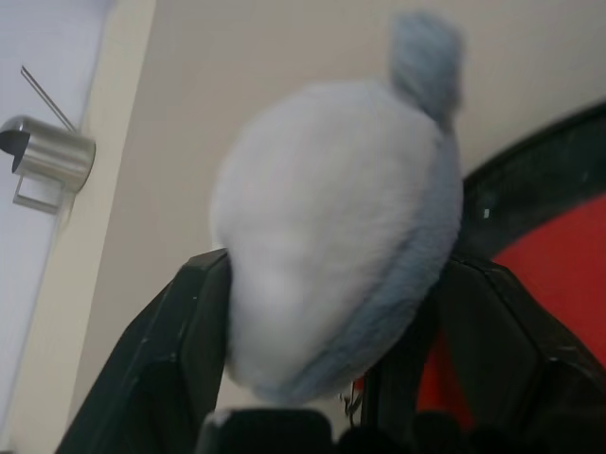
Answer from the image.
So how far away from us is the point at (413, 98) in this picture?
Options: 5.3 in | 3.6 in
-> 3.6 in
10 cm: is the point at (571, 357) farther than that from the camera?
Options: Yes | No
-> No
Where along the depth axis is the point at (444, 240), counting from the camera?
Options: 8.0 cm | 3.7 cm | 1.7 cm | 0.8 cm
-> 8.0 cm
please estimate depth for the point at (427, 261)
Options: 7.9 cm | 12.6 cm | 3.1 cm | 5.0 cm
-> 7.9 cm
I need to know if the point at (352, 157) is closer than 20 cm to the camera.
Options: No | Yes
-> Yes
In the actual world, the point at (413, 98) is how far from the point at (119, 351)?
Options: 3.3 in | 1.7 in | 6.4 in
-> 3.3 in
